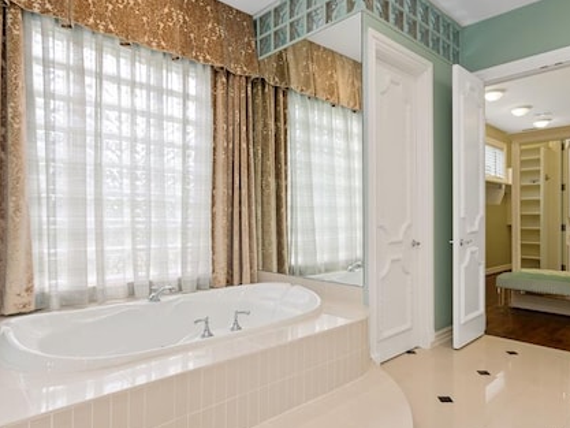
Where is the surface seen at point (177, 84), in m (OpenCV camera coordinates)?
(-0.76, -0.92, 2.87)

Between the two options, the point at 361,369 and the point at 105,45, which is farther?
the point at 105,45

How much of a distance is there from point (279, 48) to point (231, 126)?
2.30ft

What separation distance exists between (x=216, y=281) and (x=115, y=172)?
103 cm

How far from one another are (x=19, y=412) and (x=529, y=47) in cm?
372

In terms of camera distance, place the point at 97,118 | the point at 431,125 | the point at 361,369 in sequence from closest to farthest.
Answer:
the point at 361,369
the point at 97,118
the point at 431,125

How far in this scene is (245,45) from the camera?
319 centimetres

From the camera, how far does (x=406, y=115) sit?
3.04 metres

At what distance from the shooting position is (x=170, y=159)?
2.82 meters

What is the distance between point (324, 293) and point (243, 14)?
2.28m

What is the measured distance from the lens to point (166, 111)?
9.24ft

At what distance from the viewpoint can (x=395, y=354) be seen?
2.82 meters

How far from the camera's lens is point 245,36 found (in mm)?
3200

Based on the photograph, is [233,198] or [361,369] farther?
[233,198]

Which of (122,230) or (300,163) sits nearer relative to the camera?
(122,230)

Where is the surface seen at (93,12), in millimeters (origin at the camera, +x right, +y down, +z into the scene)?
(-1140, -1200, 2458)

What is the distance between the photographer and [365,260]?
256 centimetres

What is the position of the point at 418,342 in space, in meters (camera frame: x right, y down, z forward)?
(1.06, 1.01, 3.03)

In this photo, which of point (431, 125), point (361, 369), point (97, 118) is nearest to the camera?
point (361, 369)

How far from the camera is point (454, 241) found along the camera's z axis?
9.65 feet

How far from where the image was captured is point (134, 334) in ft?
7.66

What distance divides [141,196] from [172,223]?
29cm

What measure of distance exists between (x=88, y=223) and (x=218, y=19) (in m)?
1.76
